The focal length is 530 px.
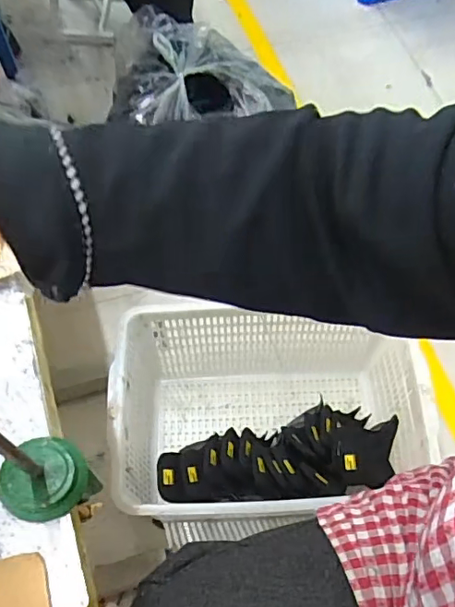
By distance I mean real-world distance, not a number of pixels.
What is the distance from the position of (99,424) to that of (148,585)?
0.761 meters

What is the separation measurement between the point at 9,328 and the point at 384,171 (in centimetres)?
32.8

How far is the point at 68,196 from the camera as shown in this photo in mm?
302

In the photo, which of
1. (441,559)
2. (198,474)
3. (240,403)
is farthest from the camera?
(240,403)

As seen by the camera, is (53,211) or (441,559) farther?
(53,211)

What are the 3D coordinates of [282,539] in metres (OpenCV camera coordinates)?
(0.051, 0.216, 0.452)

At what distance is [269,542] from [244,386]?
2.545 feet

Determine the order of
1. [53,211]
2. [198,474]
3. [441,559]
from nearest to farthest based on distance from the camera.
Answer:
[441,559] → [53,211] → [198,474]

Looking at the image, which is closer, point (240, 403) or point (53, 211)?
point (53, 211)

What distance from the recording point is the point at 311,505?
84.7cm

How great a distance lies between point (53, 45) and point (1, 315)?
1681 mm

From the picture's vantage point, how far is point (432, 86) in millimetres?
1897

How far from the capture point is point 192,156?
322 millimetres

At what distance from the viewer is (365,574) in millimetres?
396

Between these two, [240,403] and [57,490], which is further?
[240,403]

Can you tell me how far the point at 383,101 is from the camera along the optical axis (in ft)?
6.016

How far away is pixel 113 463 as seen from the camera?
0.900m

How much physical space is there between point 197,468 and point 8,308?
629mm

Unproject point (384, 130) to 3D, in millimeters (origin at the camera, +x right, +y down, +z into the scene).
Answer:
(87, -91, 313)

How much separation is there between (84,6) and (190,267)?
6.730ft

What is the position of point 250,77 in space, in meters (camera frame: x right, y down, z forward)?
(0.059, -0.485, 1.327)

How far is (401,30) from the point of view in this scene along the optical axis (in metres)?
2.010

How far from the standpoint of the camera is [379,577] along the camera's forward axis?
39.4 centimetres
